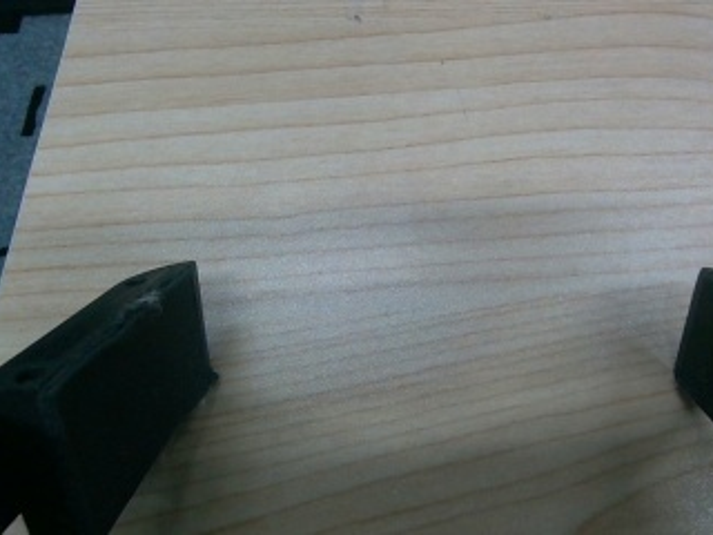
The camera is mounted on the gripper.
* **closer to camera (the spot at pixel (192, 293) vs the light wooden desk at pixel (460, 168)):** the spot at pixel (192, 293)
